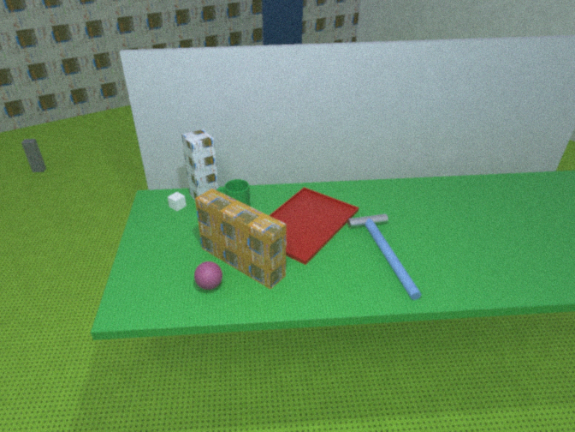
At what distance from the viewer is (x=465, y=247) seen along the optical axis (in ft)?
3.82

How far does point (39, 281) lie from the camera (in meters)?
1.92

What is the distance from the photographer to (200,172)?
1242 millimetres

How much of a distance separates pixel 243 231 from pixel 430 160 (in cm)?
93.0

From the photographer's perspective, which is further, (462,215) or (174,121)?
(174,121)

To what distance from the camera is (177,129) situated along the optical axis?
1444mm

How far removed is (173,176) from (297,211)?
0.54m

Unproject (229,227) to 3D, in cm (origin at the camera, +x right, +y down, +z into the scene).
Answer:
(-13.7, 2.7, 101.0)

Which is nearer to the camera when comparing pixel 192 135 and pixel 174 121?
pixel 192 135

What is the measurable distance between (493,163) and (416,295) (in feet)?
2.94

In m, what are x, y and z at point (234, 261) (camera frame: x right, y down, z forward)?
(-0.134, 0.114, 1.070)

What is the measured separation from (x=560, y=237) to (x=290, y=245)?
732 mm

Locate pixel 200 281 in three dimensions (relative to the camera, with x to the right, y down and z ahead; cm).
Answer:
(-20.0, 15.0, 98.5)

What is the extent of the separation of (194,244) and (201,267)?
175 millimetres

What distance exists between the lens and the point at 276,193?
53.61 inches

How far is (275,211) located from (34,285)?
131.7cm

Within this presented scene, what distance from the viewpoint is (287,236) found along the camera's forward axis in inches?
46.67

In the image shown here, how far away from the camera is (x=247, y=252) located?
1012 mm

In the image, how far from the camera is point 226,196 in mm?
1051

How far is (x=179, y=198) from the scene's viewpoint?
1268 mm
